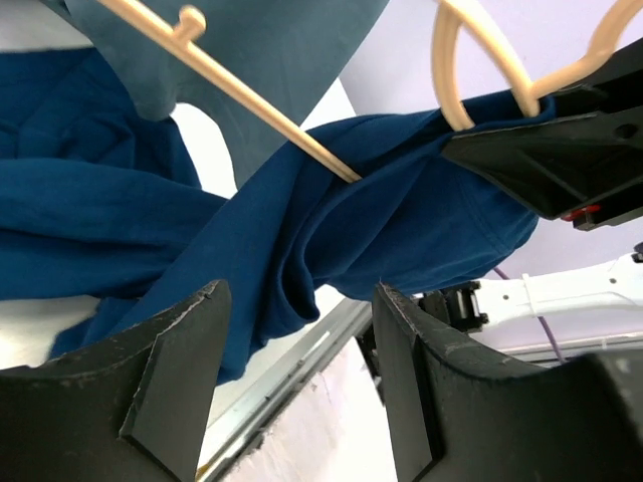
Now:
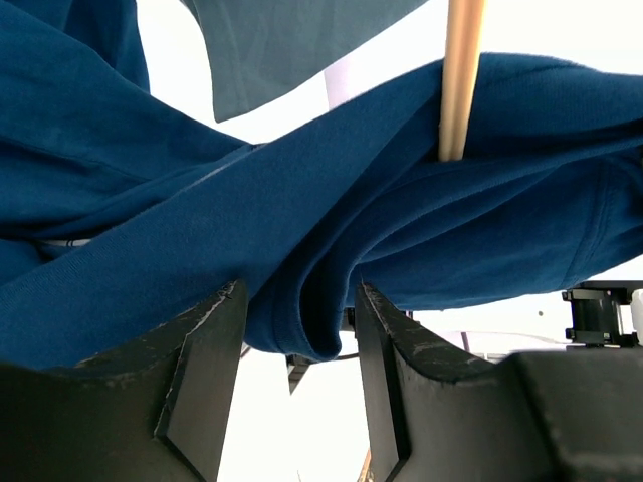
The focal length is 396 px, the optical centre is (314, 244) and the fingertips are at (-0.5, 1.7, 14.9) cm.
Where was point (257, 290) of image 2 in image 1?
[252, 291]
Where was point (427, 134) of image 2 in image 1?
[324, 170]
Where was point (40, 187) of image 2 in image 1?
[133, 263]
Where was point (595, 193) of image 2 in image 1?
[455, 179]
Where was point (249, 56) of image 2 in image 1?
[250, 139]
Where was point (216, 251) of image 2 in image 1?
[221, 270]
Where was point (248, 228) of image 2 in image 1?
[235, 250]
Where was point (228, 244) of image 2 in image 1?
[227, 264]
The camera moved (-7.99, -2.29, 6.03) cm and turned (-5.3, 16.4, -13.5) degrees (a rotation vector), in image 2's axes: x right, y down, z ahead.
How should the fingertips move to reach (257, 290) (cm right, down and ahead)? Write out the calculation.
Match in image 1: (252, 291)
Lens distortion: small
Without the rotation = (252, 291) rotated by (5.3, -16.4, 13.5) degrees = (122, 226)
Shift in x = 122 − 257 = -135 px
Pixels from centre = 122 − 314 = -192 px
Depth = (focal length × move right − pixels from centre × move ahead) / shift = (396 × (-7.99) − (-192) × 6.03) / (-135) = (-3164.04 − (-1157.76)) / (-135) = -2006.28 / (-135) = 14.9 cm
Right of the camera = (x − centre x) × depth / focal length = (257 − 314) × 14.9 / 396 = -2.1 cm
Down from the camera = (y − centre y) × depth / focal length = (290 − 244) × 14.9 / 396 = 1.7 cm
From the fingertips = (right, down, depth) − fingertips = (-2.1, 1.7, 14.9) − (-0.5, 1.7, 14.9) = (-1.6, 0.0, 0.0) cm
Would the fingertips close on that exact spot? yes
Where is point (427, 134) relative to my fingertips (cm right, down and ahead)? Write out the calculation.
Match in image 1: (324, 170)
Lens distortion: small
Without the rotation = (324, 170) rotated by (5.3, -16.4, 13.5) degrees = (231, 120)
Shift in x = 231 − 427 = -196 px
Pixels from centre = 231 − 314 = -83 px
Depth = (focal length × move right − pixels from centre × move ahead) / shift = (396 × (-7.99) − (-83) × 6.03) / (-196) = (-3164.04 − (-500.49)) / (-196) = -2663.55 / (-196) = 13.6 cm
Right of the camera = (x − centre x) × depth / focal length = (427 − 314) × 13.6 / 396 = 3.9 cm
Down from the camera = (y − centre y) × depth / focal length = (134 − 244) × 13.6 / 396 = -3.8 cm
From the fingertips = (right, down, depth) − fingertips = (3.9, -3.8, 13.6) − (-0.5, 1.7, 14.9) = (4.4, -5.5, -1.3) cm
Would the fingertips close on that exact spot? no
